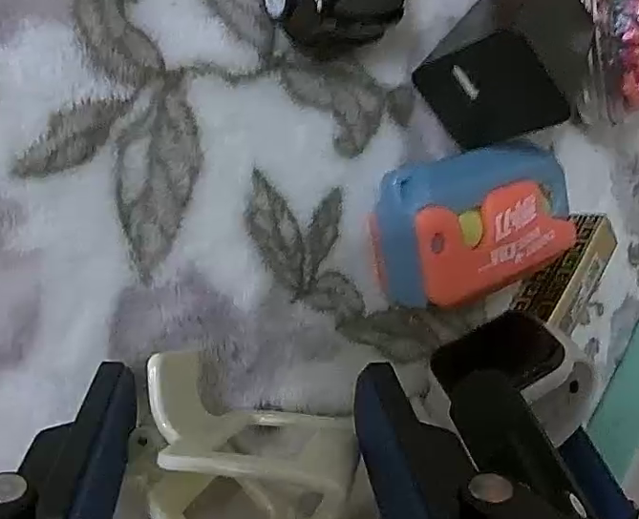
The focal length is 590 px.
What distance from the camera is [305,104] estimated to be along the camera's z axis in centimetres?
14.9

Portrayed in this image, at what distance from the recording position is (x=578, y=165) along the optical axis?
0.717 feet

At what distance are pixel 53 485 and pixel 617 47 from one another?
7.88 inches

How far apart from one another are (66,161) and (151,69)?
29 millimetres

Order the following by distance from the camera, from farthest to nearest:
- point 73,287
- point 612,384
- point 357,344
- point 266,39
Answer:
point 612,384 > point 357,344 > point 266,39 > point 73,287

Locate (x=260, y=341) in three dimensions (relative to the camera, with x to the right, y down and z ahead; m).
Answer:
(-0.015, 0.021, 0.147)

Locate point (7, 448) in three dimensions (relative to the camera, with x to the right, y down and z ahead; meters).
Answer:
(-0.069, 0.044, 0.114)

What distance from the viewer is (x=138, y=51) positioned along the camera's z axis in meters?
0.124

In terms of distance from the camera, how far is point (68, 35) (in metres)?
0.115

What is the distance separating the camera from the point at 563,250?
0.180 m

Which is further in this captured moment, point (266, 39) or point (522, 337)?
point (522, 337)

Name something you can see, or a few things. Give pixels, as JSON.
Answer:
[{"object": "cream plastic clip", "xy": [244, 489]}]

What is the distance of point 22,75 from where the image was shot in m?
0.110

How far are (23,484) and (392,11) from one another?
0.131 metres

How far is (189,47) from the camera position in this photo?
131 mm

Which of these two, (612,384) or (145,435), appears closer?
(145,435)

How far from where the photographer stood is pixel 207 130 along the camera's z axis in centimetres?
13.5

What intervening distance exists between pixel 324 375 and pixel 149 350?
50 mm
